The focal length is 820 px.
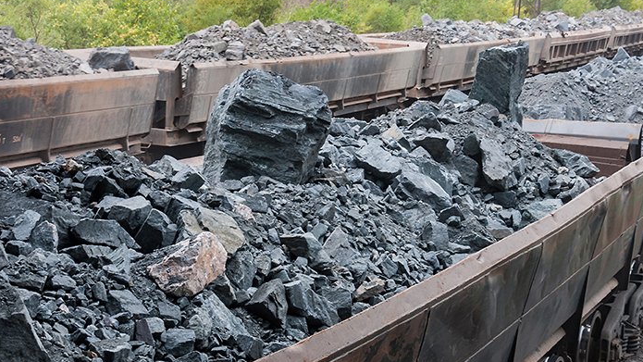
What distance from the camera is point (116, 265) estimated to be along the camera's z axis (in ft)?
10.2

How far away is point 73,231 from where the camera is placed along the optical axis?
10.7 ft

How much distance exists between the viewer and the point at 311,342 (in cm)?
241

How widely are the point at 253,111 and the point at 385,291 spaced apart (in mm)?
1384

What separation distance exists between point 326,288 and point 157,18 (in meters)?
16.2

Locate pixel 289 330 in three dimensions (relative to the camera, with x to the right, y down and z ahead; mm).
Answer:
(-124, 579, 3181)

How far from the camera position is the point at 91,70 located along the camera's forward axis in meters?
9.36

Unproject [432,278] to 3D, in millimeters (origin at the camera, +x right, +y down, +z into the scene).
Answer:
(416, 364, 3055)

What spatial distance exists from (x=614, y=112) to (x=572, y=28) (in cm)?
2045

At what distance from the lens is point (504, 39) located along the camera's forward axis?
2026cm

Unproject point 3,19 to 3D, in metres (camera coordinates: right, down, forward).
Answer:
(-7.18, -3.64, 18.87)

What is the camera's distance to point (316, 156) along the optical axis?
483 centimetres

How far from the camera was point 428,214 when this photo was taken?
4.71 metres

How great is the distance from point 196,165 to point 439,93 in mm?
11815

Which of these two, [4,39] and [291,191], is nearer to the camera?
[291,191]

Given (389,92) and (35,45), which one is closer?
(35,45)

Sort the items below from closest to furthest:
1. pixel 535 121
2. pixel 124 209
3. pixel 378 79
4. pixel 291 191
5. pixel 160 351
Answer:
pixel 160 351, pixel 124 209, pixel 291 191, pixel 535 121, pixel 378 79

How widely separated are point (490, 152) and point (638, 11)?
143 feet

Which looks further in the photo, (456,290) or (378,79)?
(378,79)

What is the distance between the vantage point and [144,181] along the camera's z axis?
148 inches

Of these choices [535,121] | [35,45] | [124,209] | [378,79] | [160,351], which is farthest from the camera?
[378,79]

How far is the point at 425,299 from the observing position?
2904mm

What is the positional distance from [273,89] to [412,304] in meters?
2.13
